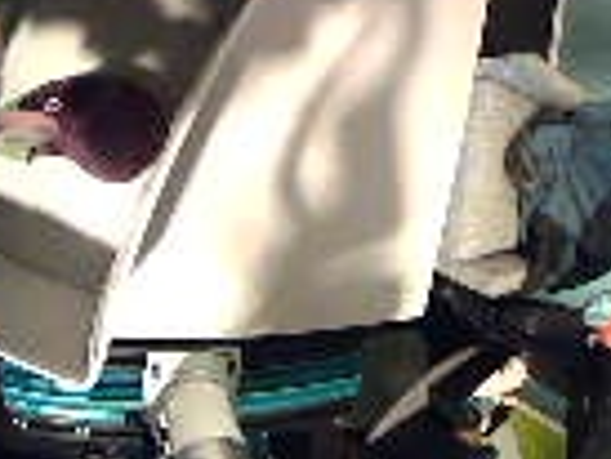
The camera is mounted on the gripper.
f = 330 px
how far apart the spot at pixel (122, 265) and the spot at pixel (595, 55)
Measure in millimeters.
Estimated: 2545 mm.
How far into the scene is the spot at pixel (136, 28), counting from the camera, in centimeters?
30.0 cm from the camera.
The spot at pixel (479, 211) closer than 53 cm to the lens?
no
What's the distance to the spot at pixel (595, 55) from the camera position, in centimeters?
It's about 142.1 cm away.
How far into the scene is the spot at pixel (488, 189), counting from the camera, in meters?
1.033 m.
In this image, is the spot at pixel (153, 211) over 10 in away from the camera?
yes
